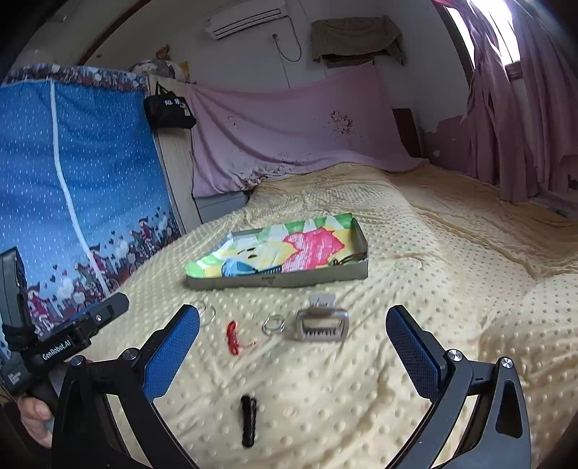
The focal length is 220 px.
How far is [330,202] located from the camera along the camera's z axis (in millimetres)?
861

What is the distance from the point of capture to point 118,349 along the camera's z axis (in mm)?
255

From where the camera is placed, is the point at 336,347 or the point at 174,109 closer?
the point at 336,347

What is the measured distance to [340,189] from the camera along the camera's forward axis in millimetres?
1041

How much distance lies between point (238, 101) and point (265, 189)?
94.2 centimetres

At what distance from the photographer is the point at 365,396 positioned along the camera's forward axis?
0.544ft

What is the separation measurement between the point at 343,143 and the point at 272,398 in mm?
1775

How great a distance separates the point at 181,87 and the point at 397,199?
196.3 cm

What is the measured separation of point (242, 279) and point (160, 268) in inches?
11.98

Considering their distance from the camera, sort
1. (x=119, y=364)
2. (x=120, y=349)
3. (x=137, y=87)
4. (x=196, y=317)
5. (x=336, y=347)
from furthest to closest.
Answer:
1. (x=137, y=87)
2. (x=120, y=349)
3. (x=336, y=347)
4. (x=196, y=317)
5. (x=119, y=364)

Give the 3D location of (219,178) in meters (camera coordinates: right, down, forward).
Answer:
(-0.522, -0.476, 1.532)

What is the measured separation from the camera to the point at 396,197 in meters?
0.742

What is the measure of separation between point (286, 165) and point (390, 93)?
3.745 feet

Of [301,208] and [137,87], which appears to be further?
[137,87]

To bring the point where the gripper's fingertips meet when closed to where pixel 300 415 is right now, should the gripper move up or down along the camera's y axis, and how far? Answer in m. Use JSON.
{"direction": "down", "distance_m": 0.122}

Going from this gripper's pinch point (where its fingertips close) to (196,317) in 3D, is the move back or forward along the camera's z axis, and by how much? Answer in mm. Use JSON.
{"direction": "back", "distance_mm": 25}

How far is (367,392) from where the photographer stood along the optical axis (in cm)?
17.0

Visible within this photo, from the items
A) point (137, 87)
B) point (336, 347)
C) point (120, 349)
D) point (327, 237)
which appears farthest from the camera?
point (137, 87)

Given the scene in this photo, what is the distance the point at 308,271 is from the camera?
341 mm

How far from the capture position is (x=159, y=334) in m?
0.076

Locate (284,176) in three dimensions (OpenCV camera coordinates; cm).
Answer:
(-3.7, -45.6, 146.4)

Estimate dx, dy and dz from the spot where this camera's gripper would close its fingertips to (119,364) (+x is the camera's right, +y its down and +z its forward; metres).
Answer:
(-0.062, 0.007, -0.076)

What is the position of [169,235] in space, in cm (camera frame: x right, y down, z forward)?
(-73.5, -4.8, 120.8)

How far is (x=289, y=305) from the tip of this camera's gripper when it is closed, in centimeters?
19.4

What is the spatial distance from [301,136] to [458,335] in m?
1.742

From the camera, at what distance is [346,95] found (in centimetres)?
150.3

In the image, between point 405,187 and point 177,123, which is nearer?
point 405,187
